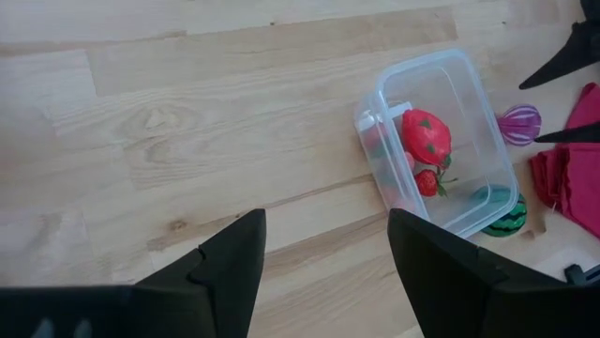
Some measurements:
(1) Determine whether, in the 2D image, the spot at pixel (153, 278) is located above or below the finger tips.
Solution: Below.
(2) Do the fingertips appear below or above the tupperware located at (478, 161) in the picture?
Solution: Below.
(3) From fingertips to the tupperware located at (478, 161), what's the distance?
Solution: Approx. 28.8 centimetres.
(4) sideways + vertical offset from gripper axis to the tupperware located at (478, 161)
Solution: Right 18.2 centimetres, down 4.7 centimetres.
